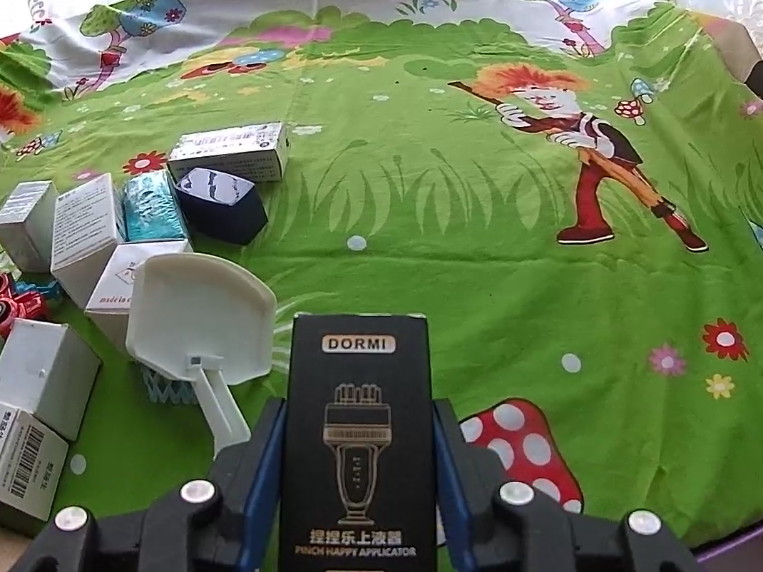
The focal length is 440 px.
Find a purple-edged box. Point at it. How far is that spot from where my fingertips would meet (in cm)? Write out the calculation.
Where the fingertips would meet: pixel (363, 415), depth ≈ 12.9 cm
Purple-edged box: pixel (219, 205), depth ≈ 21.5 cm
Ahead = object depth − fingertip depth = 21.5 − 12.9 = 8.6 cm
Right of the fingertips ≈ -7.3 cm
Down from the fingertips ≈ -8.2 cm
Distance = √(ahead² + right² + down²) = √(8.6² + (-7.3)² + (-8.2)²) = 13.9 cm
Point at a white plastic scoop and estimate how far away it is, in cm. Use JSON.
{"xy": [200, 322], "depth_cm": 15.8}
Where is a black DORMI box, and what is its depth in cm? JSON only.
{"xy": [359, 473], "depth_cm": 9.8}
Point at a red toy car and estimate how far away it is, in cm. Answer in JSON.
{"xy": [6, 305], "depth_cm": 17.2}
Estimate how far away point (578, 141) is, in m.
0.288
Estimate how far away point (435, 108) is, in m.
0.319
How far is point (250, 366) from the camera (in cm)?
17.6
